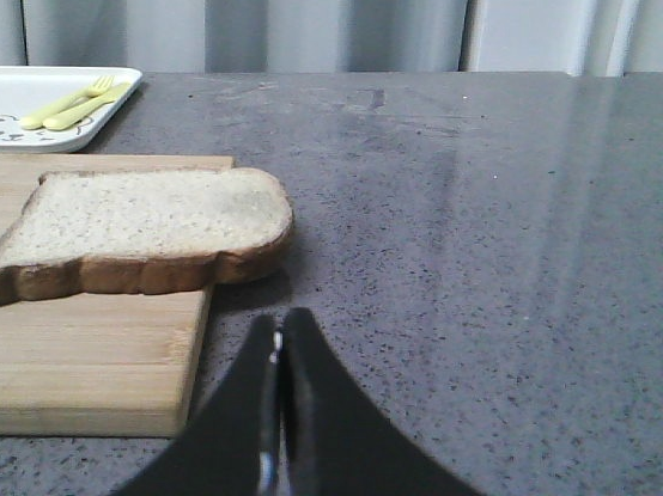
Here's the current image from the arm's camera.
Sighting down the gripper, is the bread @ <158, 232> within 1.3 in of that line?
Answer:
no
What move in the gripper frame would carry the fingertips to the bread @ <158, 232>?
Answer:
2.4 in to the left, 1.7 in down, 6.2 in forward
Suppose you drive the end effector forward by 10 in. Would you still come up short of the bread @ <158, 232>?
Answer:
no
